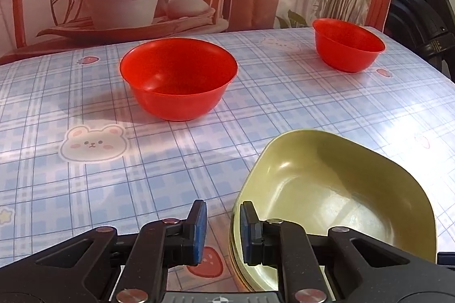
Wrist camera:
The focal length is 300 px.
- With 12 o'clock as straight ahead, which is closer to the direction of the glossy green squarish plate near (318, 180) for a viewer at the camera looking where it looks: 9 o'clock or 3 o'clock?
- 3 o'clock.
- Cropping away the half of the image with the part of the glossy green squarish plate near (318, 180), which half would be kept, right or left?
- Left.
